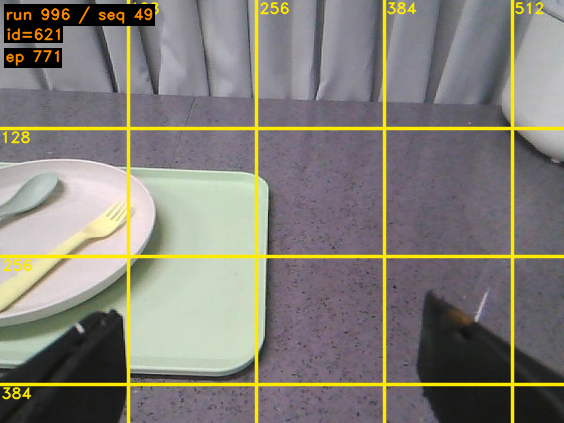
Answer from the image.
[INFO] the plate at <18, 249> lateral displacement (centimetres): 23.0 to the left
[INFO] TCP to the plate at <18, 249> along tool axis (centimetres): 29.5
